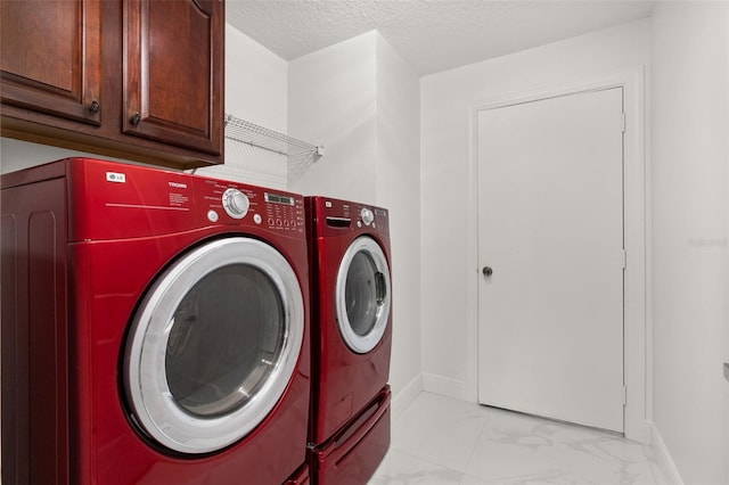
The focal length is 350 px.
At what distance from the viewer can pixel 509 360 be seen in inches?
92.3

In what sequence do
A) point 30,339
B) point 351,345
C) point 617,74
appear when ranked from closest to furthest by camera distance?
point 30,339, point 351,345, point 617,74

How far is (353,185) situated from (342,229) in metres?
0.77

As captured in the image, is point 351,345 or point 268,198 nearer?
point 268,198

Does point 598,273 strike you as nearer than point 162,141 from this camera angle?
No

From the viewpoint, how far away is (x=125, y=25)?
1.16 metres

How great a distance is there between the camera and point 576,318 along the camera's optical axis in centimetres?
215

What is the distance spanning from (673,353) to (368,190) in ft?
5.56

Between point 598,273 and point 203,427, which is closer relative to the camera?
point 203,427

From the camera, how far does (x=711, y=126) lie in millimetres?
1235

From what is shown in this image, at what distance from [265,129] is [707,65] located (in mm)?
1996

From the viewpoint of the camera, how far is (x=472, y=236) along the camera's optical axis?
2.44 meters

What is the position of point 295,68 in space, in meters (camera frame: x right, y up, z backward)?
(-0.47, 1.19, -2.40)

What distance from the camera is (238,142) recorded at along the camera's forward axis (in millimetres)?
2090

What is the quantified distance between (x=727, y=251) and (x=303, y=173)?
2054 millimetres

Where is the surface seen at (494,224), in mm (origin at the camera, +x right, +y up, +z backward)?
(890, 120, -2379)

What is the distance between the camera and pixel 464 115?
248 centimetres

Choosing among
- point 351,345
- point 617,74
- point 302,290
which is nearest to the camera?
point 302,290

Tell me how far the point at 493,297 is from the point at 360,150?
1332 mm

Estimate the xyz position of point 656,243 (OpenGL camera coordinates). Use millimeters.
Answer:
(1560, -3, -1862)

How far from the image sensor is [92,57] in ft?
3.53

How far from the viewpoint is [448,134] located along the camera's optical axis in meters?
2.54

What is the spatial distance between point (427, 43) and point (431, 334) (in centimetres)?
199
